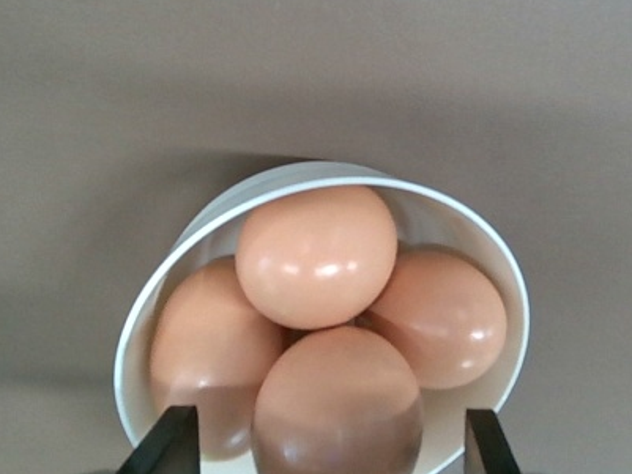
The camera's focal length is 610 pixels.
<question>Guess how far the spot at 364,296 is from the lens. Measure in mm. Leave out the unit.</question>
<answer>161</answer>
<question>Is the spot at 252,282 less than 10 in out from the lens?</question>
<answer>Yes</answer>
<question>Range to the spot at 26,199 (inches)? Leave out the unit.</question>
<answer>7.3</answer>
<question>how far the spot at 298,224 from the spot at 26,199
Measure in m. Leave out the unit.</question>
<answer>0.087</answer>
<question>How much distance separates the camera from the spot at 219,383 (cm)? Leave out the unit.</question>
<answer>16.6</answer>
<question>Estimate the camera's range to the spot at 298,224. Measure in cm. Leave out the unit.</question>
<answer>15.2</answer>
